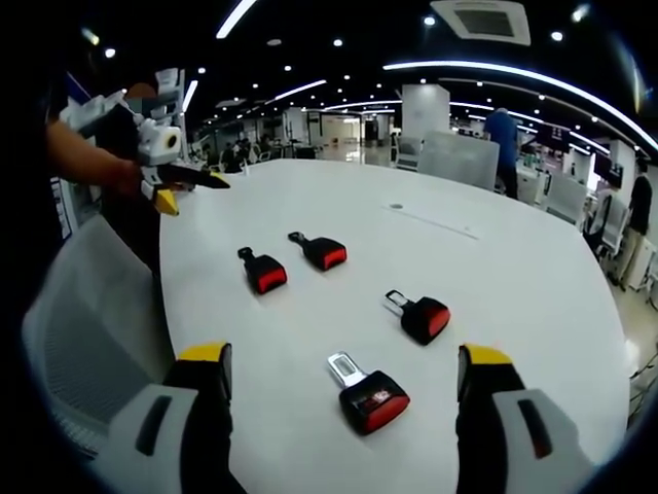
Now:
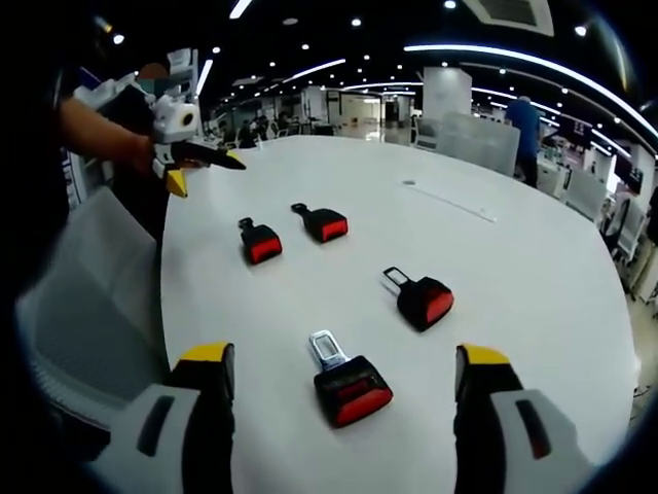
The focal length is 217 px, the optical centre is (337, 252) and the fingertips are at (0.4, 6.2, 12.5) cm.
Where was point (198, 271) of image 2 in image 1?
[204, 301]
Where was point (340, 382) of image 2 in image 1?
[364, 394]
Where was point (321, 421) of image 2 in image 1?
[348, 431]
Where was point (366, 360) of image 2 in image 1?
[383, 374]
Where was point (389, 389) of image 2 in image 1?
[406, 396]
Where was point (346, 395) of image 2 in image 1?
[371, 405]
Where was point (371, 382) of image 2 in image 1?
[391, 391]
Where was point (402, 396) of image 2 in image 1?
[415, 402]
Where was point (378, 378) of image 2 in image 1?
[397, 387]
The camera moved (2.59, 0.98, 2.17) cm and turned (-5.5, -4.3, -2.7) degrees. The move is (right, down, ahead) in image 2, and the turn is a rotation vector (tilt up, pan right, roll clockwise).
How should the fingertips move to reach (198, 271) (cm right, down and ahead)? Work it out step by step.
Same point in image 1: (204, 301)
Lens distortion: large, but it has little effect on this depth
With the camera's turn undone = (204, 301) rotated by (5.5, 4.3, 2.7) degrees = (226, 272)
Parallax in x = 226 − 198 = 28 px
Pixels from centre = 226 − 337 = -111 px
Depth = (focal length × move right − pixels from centre × move ahead) ÷ parallax = (217 × 2.59 − (-111) × 2.17) ÷ 28 = (562.03 − (-240.87)) ÷ 28 = 802.9 ÷ 28 = 28.7 cm
Right of the camera ≈ -21.5 cm
Down from the camera ≈ 2.8 cm
Offset = (right, down, depth) − fingertips = (-21.5, 2.8, 28.7) − (0.4, 6.2, 12.5) = (-21.9, -3.4, 16.2) cm
Between the fingers? no
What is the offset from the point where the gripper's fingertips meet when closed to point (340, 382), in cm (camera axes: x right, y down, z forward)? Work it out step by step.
Same point in image 1: (364, 394)
Lens distortion: too large to triangulate
Depth by eye ≈ 13.6 cm
Right of the camera ≈ 0.2 cm
Down from the camera ≈ 9.3 cm
Offset = (right, down, depth) − fingertips = (0.2, 9.3, 13.6) − (0.4, 6.2, 12.5) = (-0.2, 3.1, 1.1) cm
Between the fingers? no
